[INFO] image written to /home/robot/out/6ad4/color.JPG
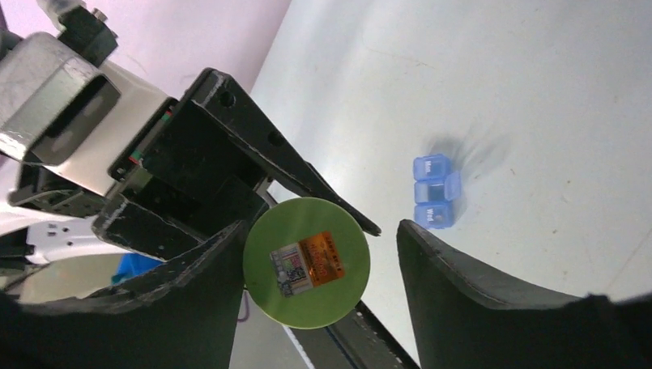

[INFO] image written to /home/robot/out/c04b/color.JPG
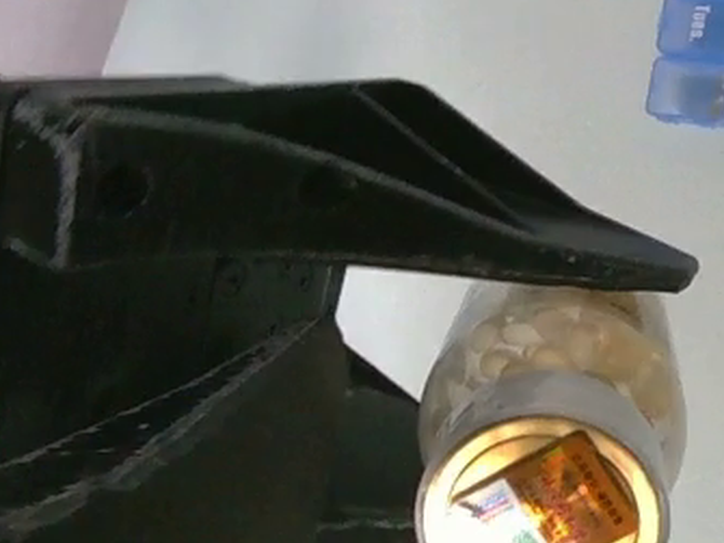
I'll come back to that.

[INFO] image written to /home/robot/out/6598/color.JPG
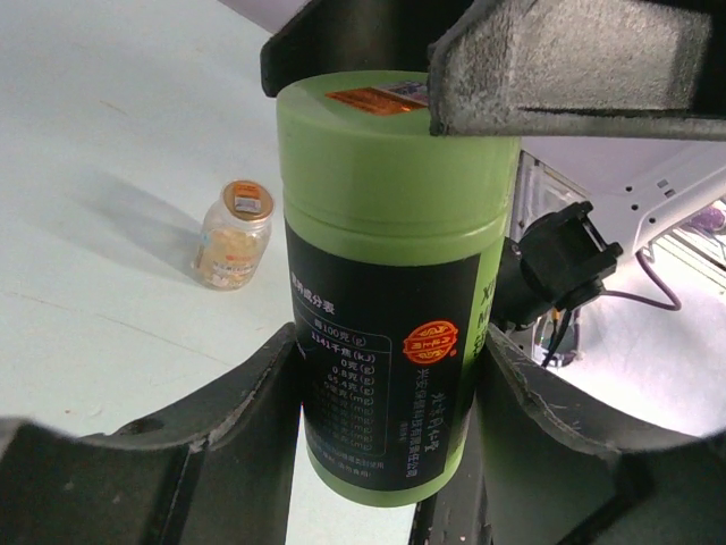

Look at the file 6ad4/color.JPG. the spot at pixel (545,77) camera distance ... 358 millimetres
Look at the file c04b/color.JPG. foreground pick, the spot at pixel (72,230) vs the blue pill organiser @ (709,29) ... the spot at pixel (72,230)
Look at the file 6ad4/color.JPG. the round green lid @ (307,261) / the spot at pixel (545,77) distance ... 356 millimetres
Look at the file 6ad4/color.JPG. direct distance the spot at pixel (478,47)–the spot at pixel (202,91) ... 363 millimetres
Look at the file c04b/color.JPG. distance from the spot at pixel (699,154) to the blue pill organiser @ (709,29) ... 57 millimetres
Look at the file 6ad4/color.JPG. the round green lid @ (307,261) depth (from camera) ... 129 millimetres
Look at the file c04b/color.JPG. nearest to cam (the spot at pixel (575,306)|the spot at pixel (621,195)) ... the spot at pixel (575,306)
